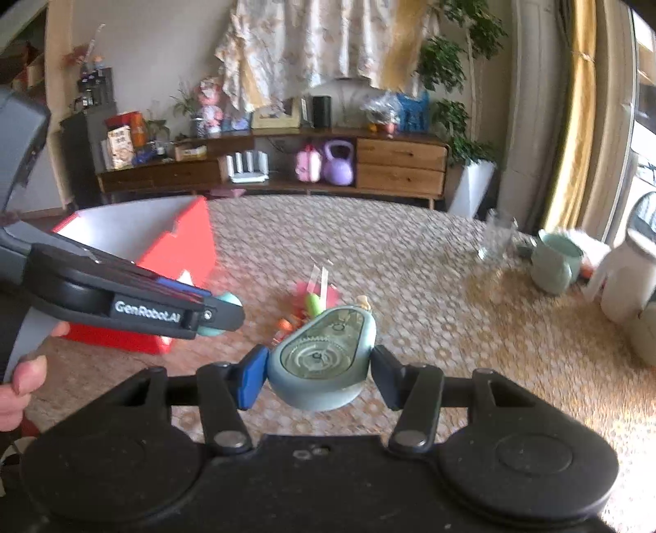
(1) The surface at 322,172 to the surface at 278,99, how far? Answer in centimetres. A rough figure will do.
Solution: Around 58 centimetres.
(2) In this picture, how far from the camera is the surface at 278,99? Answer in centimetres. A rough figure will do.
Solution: Around 167 centimetres.
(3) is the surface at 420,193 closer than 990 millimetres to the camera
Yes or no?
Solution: No.
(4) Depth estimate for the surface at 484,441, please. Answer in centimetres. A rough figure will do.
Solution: Around 5 centimetres.
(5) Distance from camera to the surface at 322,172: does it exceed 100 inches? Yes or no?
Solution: No.
